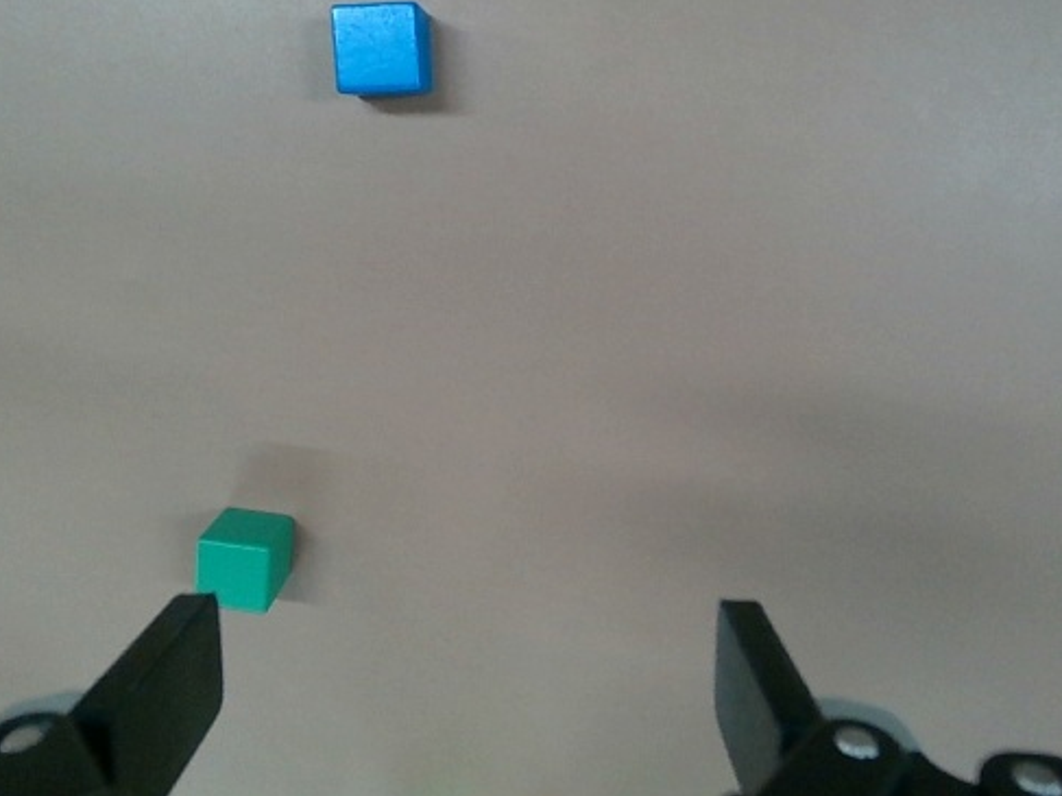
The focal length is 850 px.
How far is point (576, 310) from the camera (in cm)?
56.2
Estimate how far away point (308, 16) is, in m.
0.528
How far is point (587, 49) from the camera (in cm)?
52.7
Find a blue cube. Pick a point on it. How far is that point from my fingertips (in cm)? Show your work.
Where the fingertips would meet: at (477, 620), depth ≈ 16.4 cm
Blue cube: at (382, 49), depth ≈ 48.7 cm
Ahead = object depth - fingertip depth = 48.7 - 16.4 = 32.3 cm
Right of the fingertips ≈ -7.6 cm
Down from the fingertips ≈ -21.2 cm
Distance = √(ahead² + right² + down²) = √(32.3² + (-7.6)² + (-21.2)²) = 39.4 cm
